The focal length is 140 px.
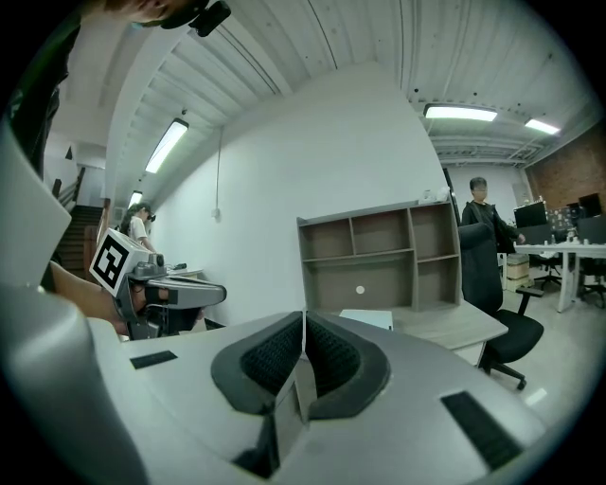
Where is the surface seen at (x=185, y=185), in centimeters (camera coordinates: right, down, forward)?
(-190.1, -91.0, 182.1)

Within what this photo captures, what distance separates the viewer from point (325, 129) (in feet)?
3.13

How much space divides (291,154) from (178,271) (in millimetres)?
1866

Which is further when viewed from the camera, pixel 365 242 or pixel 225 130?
pixel 225 130

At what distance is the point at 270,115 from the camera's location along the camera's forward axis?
3.865 feet

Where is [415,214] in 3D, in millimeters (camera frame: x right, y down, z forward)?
(652, -161, 712)

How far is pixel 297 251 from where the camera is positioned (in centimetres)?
102.7

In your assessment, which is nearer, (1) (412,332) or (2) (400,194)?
(1) (412,332)

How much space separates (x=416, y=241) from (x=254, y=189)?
50.66 inches

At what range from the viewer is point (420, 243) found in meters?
0.70

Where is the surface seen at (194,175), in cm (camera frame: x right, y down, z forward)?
(-160.7, -97.5, 169.9)

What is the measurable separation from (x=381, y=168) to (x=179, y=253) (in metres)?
2.72

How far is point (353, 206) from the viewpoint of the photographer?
0.88 m

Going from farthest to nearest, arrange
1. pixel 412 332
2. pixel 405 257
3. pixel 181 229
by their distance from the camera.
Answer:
pixel 181 229
pixel 405 257
pixel 412 332

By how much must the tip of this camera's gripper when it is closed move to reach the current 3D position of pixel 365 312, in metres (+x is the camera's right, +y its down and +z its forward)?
(0.321, 0.302, 0.546)

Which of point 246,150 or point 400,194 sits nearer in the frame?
point 400,194

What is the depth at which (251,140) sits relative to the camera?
1.25 m

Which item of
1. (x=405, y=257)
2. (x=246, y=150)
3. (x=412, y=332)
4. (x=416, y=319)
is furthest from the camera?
(x=246, y=150)

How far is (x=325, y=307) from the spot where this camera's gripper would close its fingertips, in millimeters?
926

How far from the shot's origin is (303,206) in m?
1.01

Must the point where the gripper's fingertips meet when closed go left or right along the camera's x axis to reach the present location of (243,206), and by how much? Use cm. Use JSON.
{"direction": "left", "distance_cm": 54.8}

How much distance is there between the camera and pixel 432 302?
644 millimetres

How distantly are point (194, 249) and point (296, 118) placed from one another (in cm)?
189.9

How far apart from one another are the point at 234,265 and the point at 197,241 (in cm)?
78.2

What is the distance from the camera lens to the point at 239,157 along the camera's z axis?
1.31 m

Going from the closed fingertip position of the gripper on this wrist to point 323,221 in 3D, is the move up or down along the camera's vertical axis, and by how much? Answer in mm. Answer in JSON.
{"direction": "up", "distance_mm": 173}

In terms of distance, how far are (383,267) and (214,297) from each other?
2.868 ft
